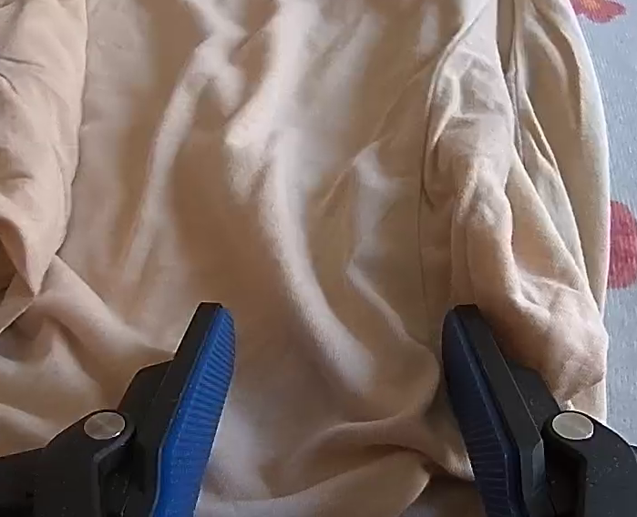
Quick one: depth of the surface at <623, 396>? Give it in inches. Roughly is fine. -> About 5in
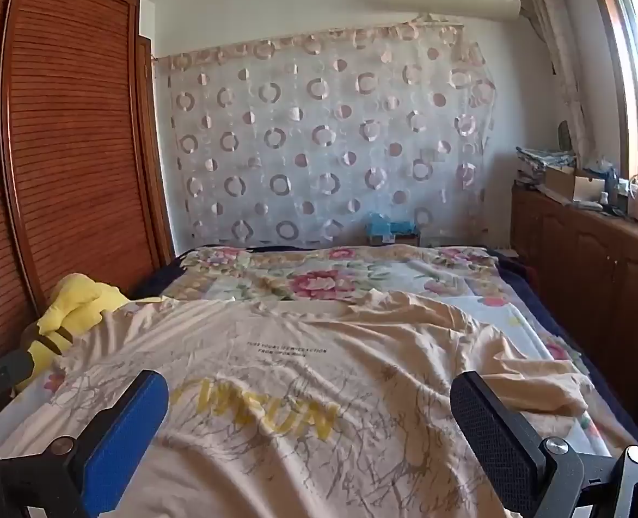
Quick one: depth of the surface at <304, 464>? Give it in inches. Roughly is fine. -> About 9in
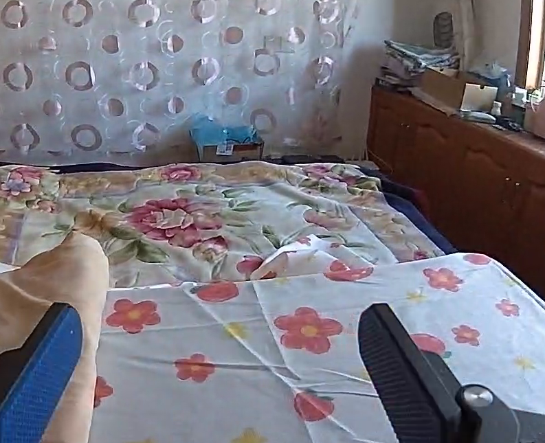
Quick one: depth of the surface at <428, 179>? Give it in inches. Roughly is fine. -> About 75in
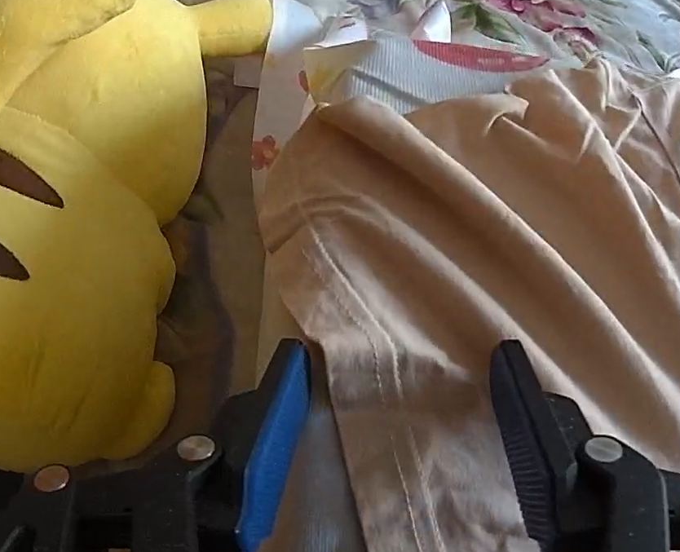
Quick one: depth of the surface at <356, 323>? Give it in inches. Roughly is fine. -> About 5in
